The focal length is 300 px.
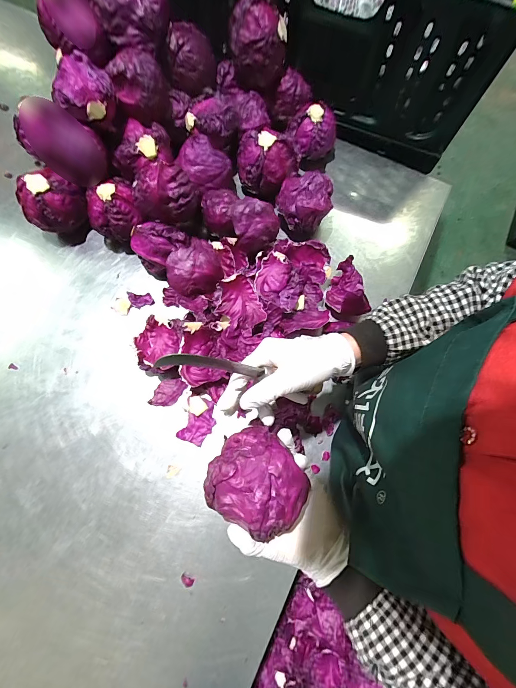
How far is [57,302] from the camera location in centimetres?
55.4

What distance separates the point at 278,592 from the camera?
17.35 inches

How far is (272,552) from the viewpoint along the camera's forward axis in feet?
1.034

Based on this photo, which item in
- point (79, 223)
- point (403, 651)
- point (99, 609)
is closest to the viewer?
point (403, 651)

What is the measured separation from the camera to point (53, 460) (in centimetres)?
48.3

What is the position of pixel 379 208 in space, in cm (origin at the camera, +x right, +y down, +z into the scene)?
(25.9, -29.0, 63.4)

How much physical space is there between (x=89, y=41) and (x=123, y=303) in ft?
1.427

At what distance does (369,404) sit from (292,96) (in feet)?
1.966

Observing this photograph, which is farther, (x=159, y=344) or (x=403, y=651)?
(x=159, y=344)

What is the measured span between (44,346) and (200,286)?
29.9 centimetres

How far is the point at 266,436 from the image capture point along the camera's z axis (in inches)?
12.59

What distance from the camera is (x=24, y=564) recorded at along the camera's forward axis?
44.3 centimetres

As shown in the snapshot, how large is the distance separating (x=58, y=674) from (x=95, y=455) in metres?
0.281

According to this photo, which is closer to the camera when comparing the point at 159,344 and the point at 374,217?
the point at 159,344

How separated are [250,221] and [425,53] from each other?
1.379 feet

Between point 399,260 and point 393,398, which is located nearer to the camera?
point 393,398

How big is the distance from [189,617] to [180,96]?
87.7cm

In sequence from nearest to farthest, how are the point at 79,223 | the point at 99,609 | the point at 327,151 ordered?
the point at 99,609
the point at 79,223
the point at 327,151

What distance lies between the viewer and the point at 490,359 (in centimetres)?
21.0

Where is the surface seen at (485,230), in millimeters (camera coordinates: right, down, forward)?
(1114, -553, 1458)

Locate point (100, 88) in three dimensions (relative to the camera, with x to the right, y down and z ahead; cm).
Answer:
(-24.1, -39.0, 45.5)

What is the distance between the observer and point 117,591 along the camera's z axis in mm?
437

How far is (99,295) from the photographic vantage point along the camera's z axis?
55.8 centimetres
